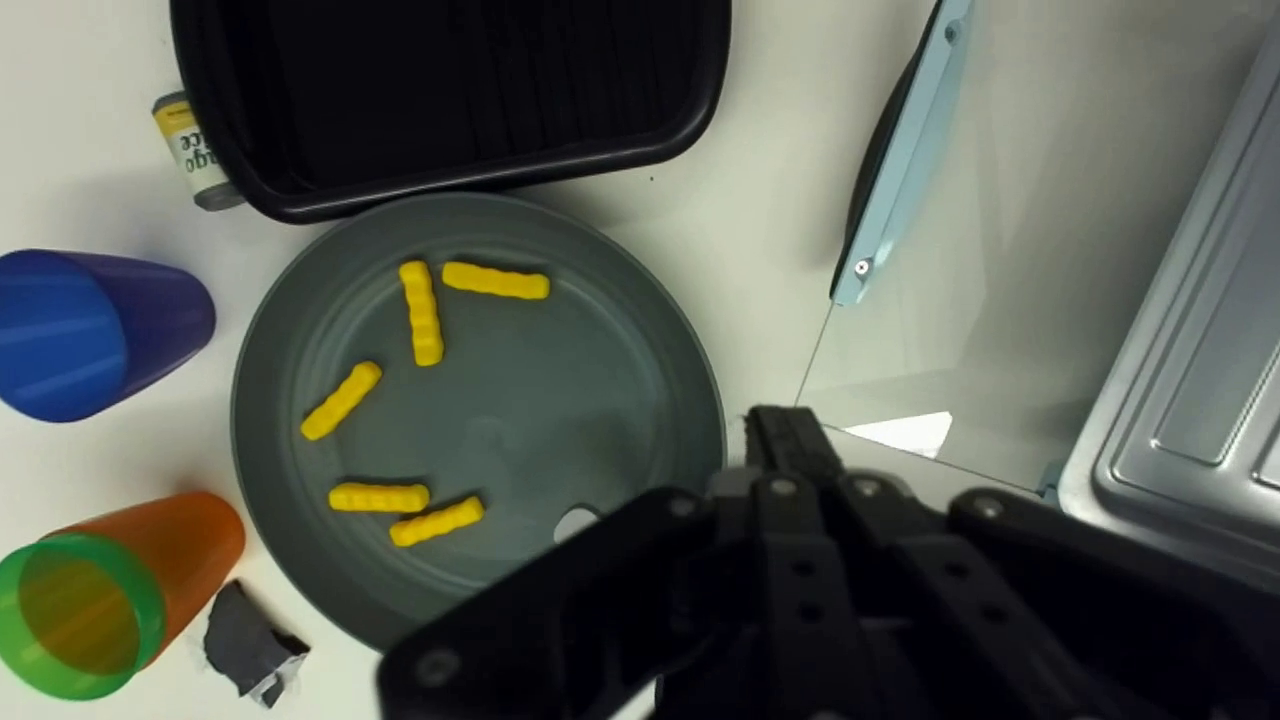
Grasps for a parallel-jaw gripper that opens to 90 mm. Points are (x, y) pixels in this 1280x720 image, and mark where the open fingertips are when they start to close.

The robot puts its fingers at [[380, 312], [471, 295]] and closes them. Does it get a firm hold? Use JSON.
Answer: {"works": false, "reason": "blocked"}

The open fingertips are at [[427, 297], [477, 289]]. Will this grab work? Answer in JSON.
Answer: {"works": false, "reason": "finger_hits_object"}

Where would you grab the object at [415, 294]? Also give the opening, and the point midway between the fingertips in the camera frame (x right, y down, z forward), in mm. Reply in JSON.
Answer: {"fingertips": [[395, 313], [459, 306]], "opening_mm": 34, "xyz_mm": [-112, -27, 379]}

